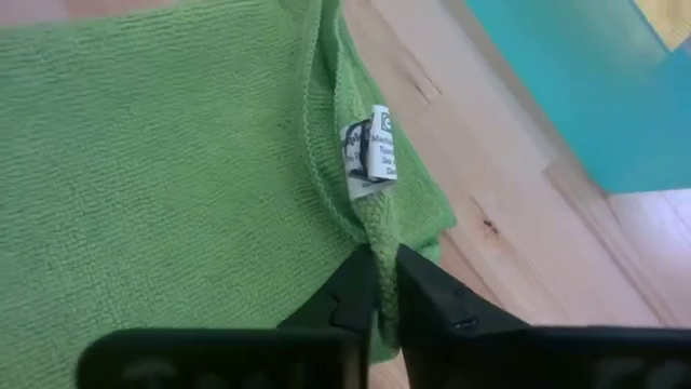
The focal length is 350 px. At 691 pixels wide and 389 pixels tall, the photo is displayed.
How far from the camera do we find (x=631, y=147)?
0.19 meters

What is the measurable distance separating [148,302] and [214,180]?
0.05 m

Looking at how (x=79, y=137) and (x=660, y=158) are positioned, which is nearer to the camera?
(x=79, y=137)

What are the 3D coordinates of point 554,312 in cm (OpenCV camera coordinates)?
(10.9, 6.1, 18.2)

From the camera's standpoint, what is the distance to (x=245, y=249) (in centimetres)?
13.6

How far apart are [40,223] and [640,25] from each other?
257 millimetres

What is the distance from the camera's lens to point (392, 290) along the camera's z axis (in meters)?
0.09

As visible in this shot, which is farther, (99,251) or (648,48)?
(648,48)

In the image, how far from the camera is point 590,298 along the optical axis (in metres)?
0.19

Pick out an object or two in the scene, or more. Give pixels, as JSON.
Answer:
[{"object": "white care label", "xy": [369, 149]}]

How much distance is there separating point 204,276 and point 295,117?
2.92 inches

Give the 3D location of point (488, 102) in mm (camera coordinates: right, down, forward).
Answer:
(83, -55, 203)

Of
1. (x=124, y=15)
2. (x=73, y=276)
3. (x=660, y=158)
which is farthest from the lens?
(x=660, y=158)

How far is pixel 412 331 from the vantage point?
0.08 m

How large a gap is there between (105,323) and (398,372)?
11.5 cm

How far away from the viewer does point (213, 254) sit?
0.13 metres

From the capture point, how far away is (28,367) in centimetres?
11.3

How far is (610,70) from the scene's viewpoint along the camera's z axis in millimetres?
175
